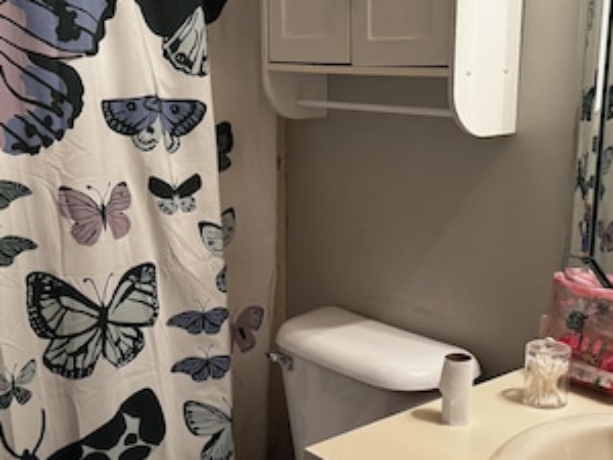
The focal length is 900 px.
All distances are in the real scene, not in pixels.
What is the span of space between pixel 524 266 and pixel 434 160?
0.28m

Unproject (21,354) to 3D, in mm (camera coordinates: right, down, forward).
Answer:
(-550, 243, 1758)

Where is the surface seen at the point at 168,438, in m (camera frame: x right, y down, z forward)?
(-0.30, 0.45, 1.94)

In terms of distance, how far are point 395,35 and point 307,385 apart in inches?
28.7

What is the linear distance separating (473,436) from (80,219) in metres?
0.89

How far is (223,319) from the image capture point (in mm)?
1981

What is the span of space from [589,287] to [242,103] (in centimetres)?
91

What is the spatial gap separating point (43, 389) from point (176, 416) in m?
0.30

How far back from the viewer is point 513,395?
144 cm

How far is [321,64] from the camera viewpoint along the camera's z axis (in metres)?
1.72

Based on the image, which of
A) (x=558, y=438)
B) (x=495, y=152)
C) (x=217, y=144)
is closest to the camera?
(x=558, y=438)

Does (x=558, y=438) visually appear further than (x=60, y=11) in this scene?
No

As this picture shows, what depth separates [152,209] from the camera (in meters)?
1.86

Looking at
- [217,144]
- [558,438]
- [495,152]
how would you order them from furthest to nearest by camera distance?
[217,144] > [495,152] > [558,438]

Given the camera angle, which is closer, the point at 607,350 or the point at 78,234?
the point at 607,350

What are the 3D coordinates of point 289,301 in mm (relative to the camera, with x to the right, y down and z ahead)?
(-42, 177, 2214)

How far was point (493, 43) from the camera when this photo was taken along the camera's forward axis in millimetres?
1520

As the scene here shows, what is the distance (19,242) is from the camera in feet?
5.68

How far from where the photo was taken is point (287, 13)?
5.85ft

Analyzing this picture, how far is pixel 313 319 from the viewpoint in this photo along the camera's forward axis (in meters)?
1.91

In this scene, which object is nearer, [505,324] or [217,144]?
[505,324]

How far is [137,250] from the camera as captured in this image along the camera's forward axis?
6.05 feet

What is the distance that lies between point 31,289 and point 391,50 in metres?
0.82
